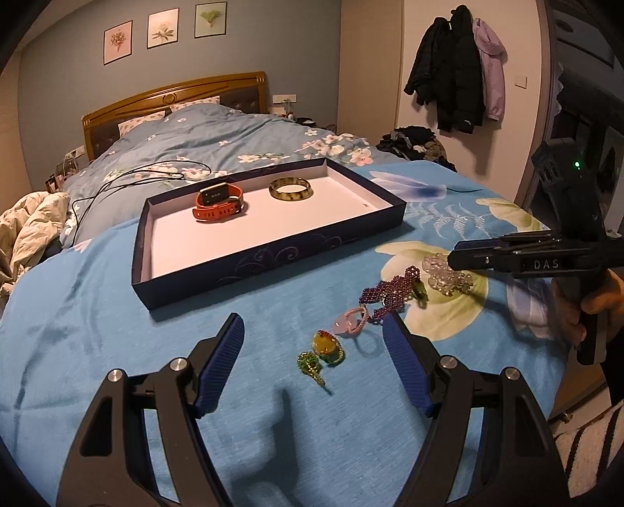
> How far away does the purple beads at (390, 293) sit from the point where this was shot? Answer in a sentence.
The purple beads at (390, 293) lies at roughly 7.8 inches from the camera.
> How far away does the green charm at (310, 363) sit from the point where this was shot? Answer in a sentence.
The green charm at (310, 363) lies at roughly 5.7 inches from the camera.
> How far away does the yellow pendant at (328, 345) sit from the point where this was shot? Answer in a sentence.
The yellow pendant at (328, 345) lies at roughly 6.0 inches from the camera.
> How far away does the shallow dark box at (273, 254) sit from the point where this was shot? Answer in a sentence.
The shallow dark box at (273, 254) lies at roughly 8.3 inches from the camera.
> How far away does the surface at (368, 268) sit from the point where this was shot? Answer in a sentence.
The surface at (368, 268) lies at roughly 8.8 inches from the camera.
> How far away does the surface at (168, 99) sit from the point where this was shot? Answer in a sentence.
The surface at (168, 99) lies at roughly 59.0 inches from the camera.
